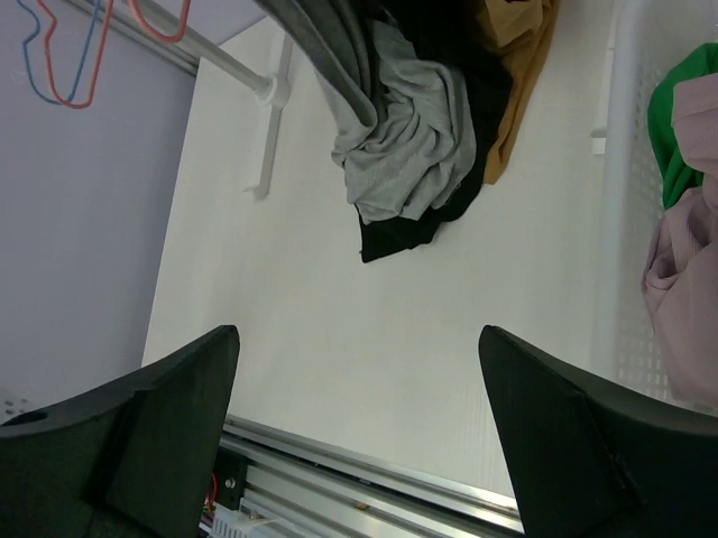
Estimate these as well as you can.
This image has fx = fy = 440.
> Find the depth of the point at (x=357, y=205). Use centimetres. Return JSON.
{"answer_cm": 52.1}
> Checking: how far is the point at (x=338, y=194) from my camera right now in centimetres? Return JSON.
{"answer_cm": 59.2}
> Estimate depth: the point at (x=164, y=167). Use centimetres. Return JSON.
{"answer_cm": 93.2}
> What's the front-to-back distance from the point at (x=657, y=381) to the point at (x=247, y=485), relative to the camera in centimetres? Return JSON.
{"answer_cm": 29.7}
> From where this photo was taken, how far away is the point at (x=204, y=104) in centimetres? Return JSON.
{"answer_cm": 89.1}
